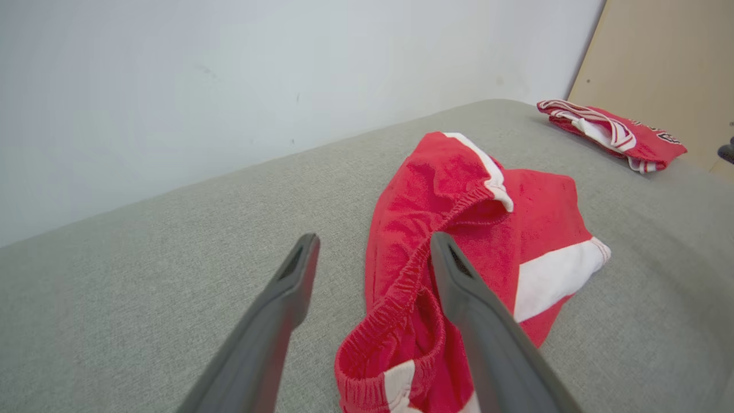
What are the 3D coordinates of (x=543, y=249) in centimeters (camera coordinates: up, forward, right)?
(-4.0, 20.3, 13.1)

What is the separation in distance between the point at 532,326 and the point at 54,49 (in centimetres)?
64.1

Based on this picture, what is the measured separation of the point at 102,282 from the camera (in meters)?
0.220

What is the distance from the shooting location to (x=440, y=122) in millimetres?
484

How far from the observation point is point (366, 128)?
2.432ft

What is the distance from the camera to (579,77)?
3.811 feet

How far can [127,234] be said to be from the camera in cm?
27.1

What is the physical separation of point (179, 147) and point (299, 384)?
20.26 inches

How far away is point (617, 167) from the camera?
0.375 m

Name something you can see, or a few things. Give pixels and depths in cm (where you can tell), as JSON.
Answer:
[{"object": "jersey", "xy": [619, 135], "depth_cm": 38.3}, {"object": "garment", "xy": [534, 213]}]

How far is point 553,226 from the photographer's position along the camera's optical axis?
214 mm

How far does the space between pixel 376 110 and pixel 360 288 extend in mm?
598

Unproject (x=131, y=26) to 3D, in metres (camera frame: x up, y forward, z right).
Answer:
(0.250, 0.402, -0.346)

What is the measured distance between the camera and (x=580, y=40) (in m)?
1.106

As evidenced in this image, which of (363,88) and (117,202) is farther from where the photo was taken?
(363,88)

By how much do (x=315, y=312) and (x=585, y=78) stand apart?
1.457m

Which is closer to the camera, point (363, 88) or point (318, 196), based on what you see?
point (318, 196)

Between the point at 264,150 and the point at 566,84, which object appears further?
the point at 566,84
